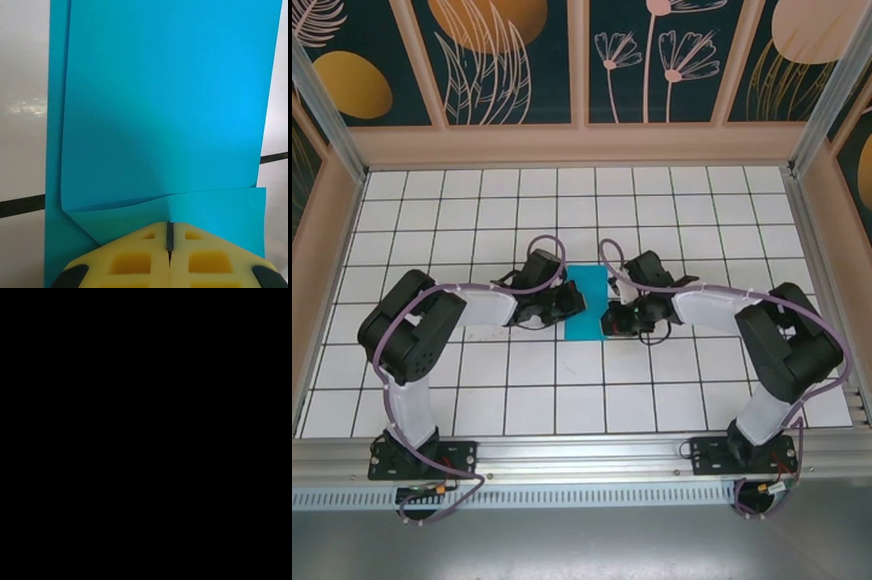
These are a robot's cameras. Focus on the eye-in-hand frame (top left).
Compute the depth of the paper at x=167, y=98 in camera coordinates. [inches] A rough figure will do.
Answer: 3 in.
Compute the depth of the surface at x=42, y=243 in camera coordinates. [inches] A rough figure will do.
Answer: 3 in.
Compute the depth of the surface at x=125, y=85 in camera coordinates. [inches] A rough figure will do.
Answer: 3 in.
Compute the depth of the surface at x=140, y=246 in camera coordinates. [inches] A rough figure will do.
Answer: 3 in.
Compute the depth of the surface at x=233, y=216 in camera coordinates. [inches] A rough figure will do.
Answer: 5 in.
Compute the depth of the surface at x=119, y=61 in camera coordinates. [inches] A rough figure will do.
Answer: 3 in.
